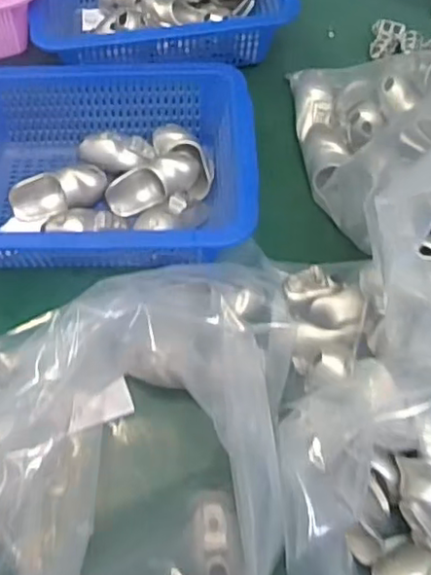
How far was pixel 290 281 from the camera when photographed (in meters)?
0.49

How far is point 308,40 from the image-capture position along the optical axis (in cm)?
67.3

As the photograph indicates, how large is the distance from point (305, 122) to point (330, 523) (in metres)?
0.34

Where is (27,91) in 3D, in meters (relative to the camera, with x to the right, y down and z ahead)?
(-0.174, -0.180, 0.554)

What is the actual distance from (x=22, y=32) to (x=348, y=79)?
32.5 cm

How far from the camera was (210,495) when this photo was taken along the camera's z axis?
1.426 ft

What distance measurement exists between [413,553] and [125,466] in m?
0.18

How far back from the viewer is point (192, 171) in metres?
0.54

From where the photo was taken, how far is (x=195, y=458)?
45.9cm

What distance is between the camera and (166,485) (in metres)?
0.45

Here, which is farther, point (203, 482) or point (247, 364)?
point (203, 482)

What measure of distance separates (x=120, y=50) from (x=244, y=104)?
0.16 meters

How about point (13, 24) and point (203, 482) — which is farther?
point (13, 24)

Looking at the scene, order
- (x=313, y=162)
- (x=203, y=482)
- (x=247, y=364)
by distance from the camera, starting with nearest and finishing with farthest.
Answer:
(x=247, y=364) → (x=203, y=482) → (x=313, y=162)

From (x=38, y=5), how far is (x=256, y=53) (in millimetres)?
226

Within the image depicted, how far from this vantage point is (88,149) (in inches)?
21.55

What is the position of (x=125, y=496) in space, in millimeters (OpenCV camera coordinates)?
(-61, 135, 454)

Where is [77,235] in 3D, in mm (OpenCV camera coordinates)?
(-112, -43, 506)

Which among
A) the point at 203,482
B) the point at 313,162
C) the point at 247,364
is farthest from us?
the point at 313,162

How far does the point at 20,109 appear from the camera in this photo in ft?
1.84

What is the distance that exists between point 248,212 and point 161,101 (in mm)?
168

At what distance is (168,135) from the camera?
0.56 meters
